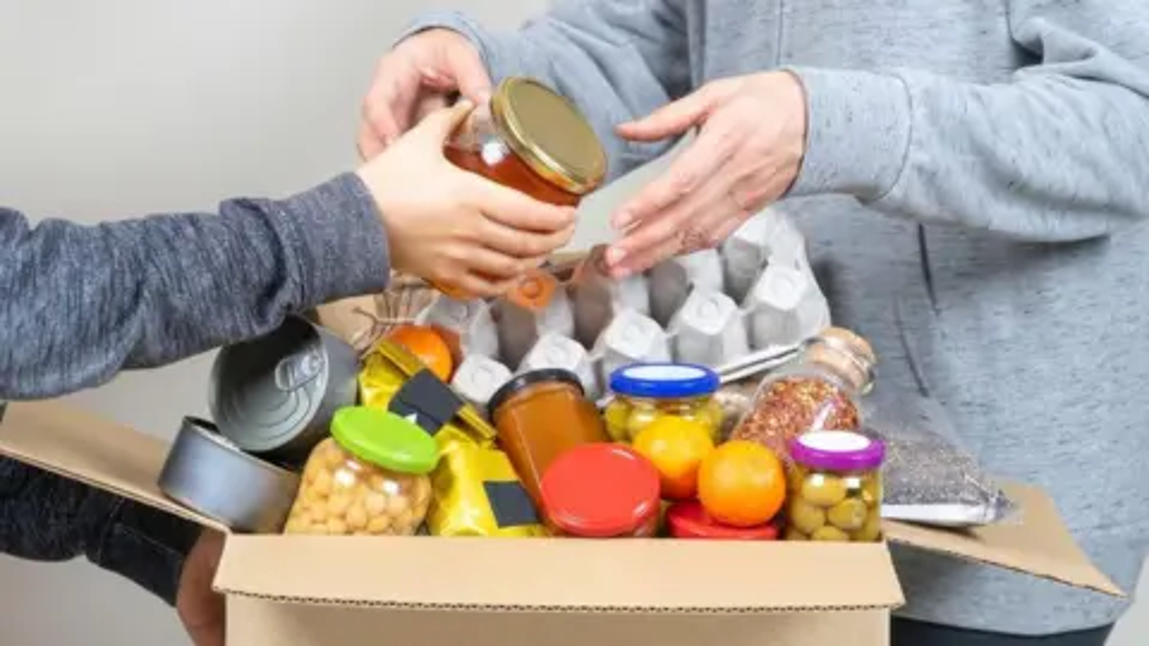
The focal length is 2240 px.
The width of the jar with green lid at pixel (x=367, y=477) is 8 centimeters.
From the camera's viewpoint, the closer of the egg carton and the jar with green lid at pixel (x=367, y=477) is the jar with green lid.
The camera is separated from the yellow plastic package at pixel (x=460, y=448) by 133 centimeters.
